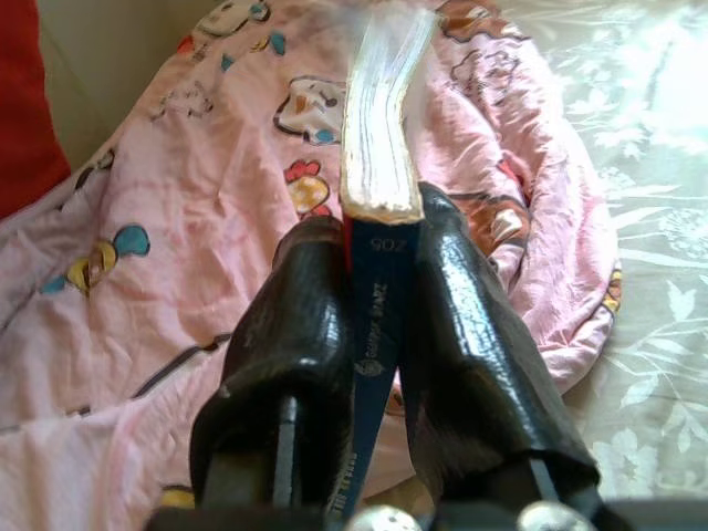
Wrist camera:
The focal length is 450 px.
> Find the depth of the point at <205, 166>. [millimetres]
approximately 621 millimetres
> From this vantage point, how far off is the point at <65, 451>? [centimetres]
approximately 32.1 centimetres
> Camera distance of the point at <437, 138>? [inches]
approximately 24.5 inches
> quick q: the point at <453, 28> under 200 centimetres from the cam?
yes
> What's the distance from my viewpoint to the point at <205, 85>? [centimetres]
approximately 75.2 centimetres
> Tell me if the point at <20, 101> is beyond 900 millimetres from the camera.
no
